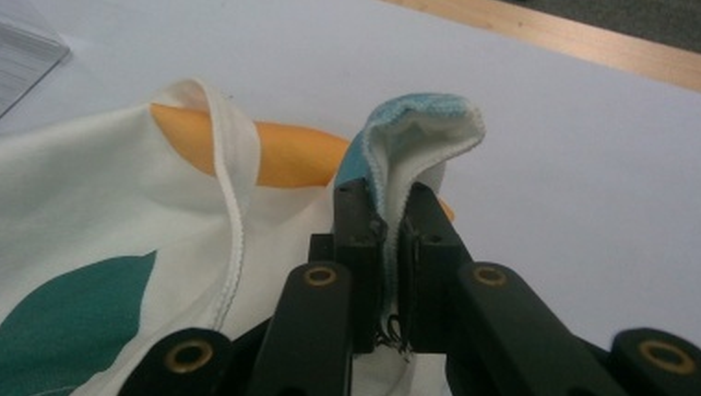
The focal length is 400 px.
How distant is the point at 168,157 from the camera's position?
227 millimetres

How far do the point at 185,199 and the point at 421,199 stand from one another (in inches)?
6.73

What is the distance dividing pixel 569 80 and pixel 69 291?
322 millimetres

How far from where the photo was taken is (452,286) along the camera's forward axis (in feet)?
0.25

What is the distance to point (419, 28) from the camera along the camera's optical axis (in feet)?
0.96

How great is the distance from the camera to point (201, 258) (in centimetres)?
21.6

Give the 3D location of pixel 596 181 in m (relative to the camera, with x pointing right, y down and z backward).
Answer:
(0.139, -0.009, -0.227)

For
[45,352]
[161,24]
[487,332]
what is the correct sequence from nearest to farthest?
[487,332], [45,352], [161,24]

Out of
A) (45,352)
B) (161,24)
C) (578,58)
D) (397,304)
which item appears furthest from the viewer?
(161,24)

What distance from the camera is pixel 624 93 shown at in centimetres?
25.4

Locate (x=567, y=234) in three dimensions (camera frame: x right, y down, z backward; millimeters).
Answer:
(115, 20, -214)

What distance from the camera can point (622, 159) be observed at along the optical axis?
0.23 m

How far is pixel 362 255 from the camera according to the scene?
8.1cm

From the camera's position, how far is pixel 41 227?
21.6 cm

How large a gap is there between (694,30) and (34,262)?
1571 mm

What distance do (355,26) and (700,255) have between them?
252mm

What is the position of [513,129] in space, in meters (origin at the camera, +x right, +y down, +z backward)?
(0.100, -0.042, -0.246)

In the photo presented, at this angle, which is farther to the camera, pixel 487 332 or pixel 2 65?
pixel 2 65

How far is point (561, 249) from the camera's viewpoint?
0.691 ft

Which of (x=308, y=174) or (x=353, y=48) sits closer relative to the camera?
(x=308, y=174)

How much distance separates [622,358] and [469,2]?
1.084ft

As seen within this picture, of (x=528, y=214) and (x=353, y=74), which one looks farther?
(x=353, y=74)

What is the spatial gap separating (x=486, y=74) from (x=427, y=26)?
0.06 meters
